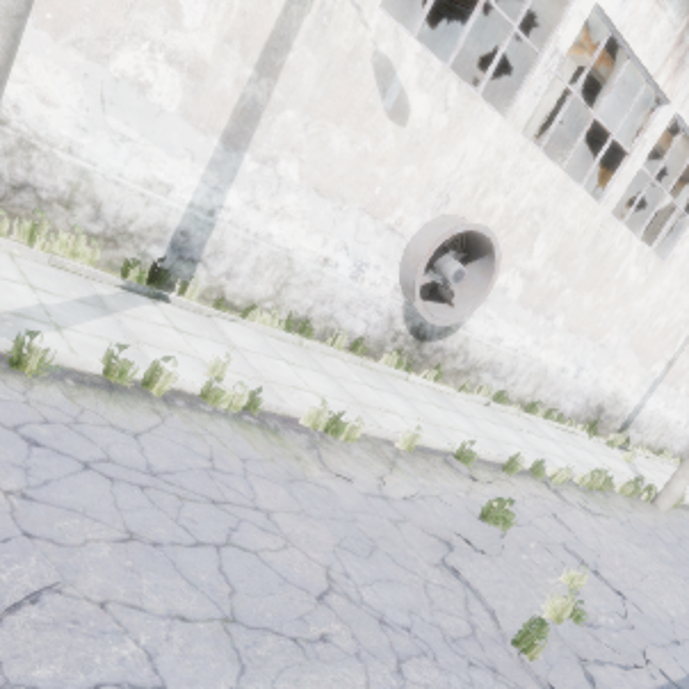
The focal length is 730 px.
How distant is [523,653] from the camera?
716 cm

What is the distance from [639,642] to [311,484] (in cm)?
512

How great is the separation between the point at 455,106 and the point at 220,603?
10943 millimetres

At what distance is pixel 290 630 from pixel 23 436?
2.89 m

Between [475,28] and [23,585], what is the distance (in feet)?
107

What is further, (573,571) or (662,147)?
(662,147)

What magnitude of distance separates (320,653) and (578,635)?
422cm

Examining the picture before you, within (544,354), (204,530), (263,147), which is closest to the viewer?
(204,530)

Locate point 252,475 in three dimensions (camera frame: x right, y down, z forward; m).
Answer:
(-0.99, 1.50, 8.19)

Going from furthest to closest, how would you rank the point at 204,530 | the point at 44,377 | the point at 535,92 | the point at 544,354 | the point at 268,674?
1. the point at 544,354
2. the point at 535,92
3. the point at 44,377
4. the point at 204,530
5. the point at 268,674

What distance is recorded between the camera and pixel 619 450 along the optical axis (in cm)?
2272

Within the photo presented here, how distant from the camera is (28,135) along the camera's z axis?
1103cm

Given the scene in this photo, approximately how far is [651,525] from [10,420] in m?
13.7

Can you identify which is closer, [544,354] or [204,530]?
[204,530]

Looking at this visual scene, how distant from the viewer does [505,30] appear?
30704 mm

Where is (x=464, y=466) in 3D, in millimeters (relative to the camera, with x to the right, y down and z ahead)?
(2103, 2156, 12413)

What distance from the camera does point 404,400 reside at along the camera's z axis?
1444 cm

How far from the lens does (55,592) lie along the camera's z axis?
16.8 feet

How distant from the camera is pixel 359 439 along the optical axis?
435 inches

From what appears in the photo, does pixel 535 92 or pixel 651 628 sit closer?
pixel 651 628

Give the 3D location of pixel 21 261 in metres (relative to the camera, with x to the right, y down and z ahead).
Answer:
(-4.13, -0.93, 10.77)

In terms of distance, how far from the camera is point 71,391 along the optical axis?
8.02m

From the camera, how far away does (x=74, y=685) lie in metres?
4.42
